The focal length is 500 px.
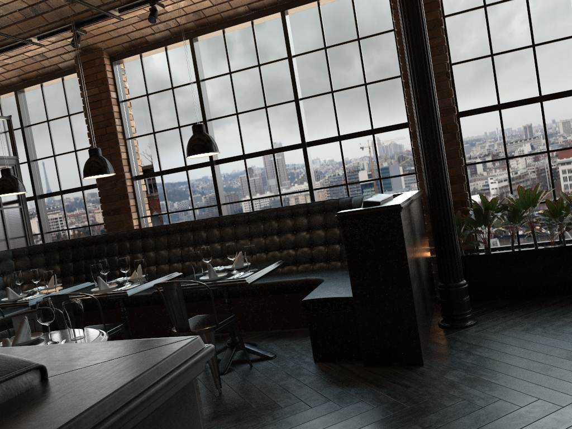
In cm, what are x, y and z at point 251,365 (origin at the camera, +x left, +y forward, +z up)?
(28, 403, -123)

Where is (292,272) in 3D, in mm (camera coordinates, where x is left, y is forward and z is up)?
(-69, 5308, -619)

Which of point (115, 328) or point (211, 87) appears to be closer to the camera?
point (115, 328)

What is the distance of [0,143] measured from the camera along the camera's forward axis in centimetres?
695

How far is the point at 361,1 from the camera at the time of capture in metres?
5.50

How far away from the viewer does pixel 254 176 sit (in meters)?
6.13

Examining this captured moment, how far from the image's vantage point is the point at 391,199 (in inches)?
165

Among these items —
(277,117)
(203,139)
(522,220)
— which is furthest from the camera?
(277,117)

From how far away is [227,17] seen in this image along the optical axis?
19.5ft

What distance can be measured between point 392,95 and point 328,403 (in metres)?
3.56

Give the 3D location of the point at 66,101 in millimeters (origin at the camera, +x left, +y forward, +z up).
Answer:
(3087, 6957, 1581)

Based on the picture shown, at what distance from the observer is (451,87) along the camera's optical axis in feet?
16.8

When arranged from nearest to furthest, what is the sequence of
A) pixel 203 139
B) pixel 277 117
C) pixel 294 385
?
1. pixel 294 385
2. pixel 203 139
3. pixel 277 117

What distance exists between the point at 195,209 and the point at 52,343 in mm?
3870

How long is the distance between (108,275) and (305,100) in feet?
10.7

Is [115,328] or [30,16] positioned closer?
[115,328]

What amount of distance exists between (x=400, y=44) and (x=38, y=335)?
432cm

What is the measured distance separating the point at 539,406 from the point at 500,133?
324cm

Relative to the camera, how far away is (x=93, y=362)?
2.45ft

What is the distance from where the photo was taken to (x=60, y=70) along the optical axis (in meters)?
6.86

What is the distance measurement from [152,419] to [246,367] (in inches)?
138

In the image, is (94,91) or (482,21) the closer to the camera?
(482,21)

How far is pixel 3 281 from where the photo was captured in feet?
20.1
